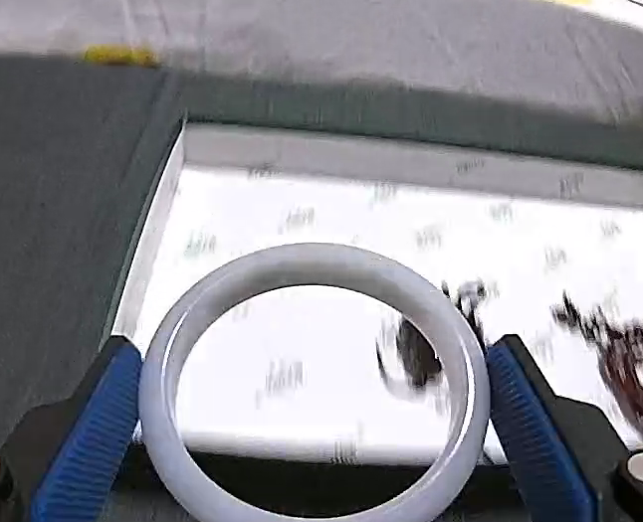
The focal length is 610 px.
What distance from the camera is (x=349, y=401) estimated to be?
25.6 centimetres

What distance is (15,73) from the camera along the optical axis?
0.478 metres

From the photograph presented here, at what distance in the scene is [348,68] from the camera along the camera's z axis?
52.6cm

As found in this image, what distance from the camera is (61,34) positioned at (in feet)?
1.677

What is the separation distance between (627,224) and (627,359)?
0.431 ft

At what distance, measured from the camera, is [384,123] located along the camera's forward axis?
0.472m

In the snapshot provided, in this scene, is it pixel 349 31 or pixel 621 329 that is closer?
pixel 621 329

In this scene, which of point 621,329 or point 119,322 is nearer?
point 119,322

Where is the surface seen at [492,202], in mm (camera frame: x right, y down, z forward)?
(107, -35, 372)

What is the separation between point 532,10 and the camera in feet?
1.649

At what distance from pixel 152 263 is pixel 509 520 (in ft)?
0.661

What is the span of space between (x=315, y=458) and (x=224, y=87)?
373mm

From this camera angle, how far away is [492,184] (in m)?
0.373

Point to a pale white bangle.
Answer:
[166, 416]

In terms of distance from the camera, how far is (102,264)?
0.297m

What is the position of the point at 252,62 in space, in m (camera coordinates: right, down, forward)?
(-0.062, -0.176, 0.523)

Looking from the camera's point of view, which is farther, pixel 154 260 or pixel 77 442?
pixel 154 260

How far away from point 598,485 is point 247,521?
0.215 ft
